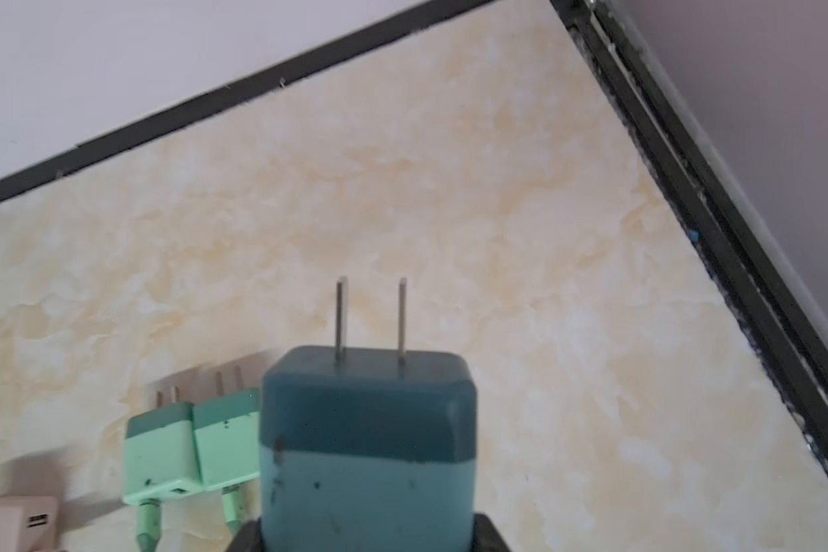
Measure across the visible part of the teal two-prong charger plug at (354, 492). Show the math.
Real span ≈ 3.9 cm
Opposite edges: (261, 491), (474, 494)
Apparent span = √((474 - 261)² + (494 - 491)²) = 213 px
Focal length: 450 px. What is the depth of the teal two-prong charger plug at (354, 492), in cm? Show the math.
Distance from the camera = focal length × real span / apparent span = 450 × 3.9 / 213 = 8.2 cm
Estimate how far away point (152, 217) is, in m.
0.330
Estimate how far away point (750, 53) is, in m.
0.274
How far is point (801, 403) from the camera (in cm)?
25.1
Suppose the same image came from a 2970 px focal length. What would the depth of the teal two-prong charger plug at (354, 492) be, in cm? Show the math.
Distance from the camera = focal length × real span / apparent span = 2970 × 3.9 / 213 = 54.4 cm
